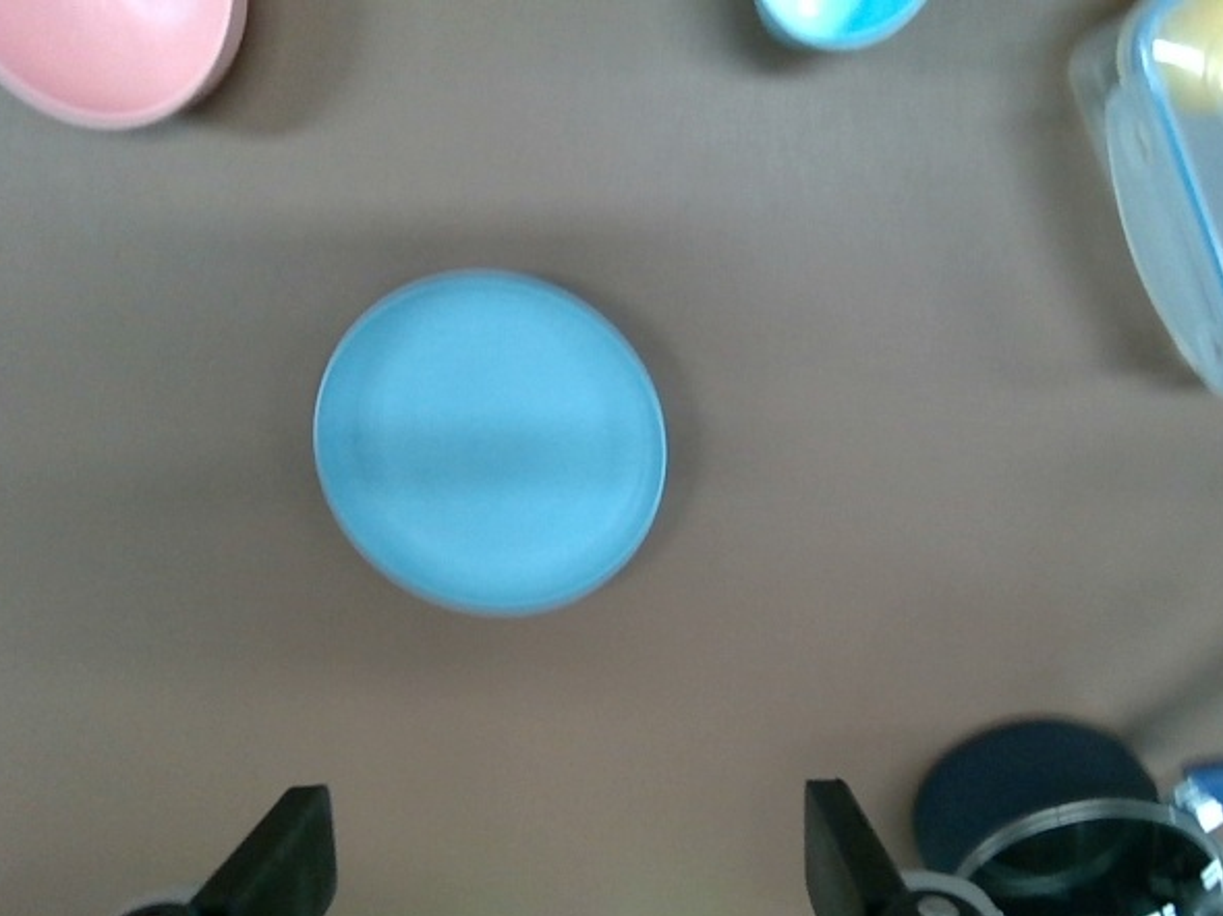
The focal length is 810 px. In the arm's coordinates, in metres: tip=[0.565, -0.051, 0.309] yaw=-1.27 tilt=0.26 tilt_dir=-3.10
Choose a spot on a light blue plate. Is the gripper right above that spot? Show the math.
Light blue plate: pixel (492, 430)
Going straight down, the gripper lands at: (637, 405)
Offset right in the picture ≈ -0.085 m
Offset up in the picture ≈ -0.015 m
Picture right, in the arm's axes = (cos(yaw), sin(yaw)) = (cos(-1.27), sin(-1.27)) = (0.296, -0.955)
Picture up, in the arm's axes = (-sin(yaw), cos(yaw)) = (0.955, 0.296)
Move = offset right × picture right + offset up × picture up = -0.085 × (0.296, -0.955) + (-0.015) × (0.955, 0.296) = (-0.039, 0.077) m
Goal = tip + move = (0.565, -0.051) + (-0.039, 0.077) = (0.526, 0.026) m
Length of the move = √((-0.039)² + 0.077²) = 0.086 m
Lined up (within 0.02 m)? 0.086 ≥ 0.02, so no
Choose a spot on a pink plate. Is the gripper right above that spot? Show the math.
Pink plate: pixel (96, 63)
Going straight down, the gripper lands at: (637, 405)
Offset right in the picture ≈ -0.265 m
Offset up in the picture ≈ 0.176 m
Picture right, in the arm's axes = (cos(yaw), sin(yaw)) = (cos(-1.27), sin(-1.27)) = (0.296, -0.955)
Picture up, in the arm's axes = (-sin(yaw), cos(yaw)) = (0.955, 0.296)
Move = offset right × picture right + offset up × picture up = -0.265 × (0.296, -0.955) + 0.176 × (0.955, 0.296) = (0.090, 0.305) m
Goal = tip + move = (0.565, -0.051) + (0.090, 0.305) = (0.655, 0.254) m
Length of the move = √(0.090² + 0.305²) = 0.318 m
Lined up (within 0.02 m)? 0.318 ≥ 0.02, so no
